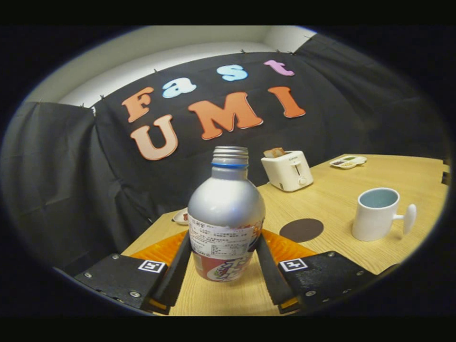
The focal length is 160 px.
If the true camera distance of the white toaster were mistakenly recorded as the distance of the bottle at 226,207, would the recorded value for the bottle at 226,207 be too high or too low?
=> too high
In a depth map from this camera where larger values mean farther, would the white toaster have a smaller value than the bottle at 226,207?
=> no
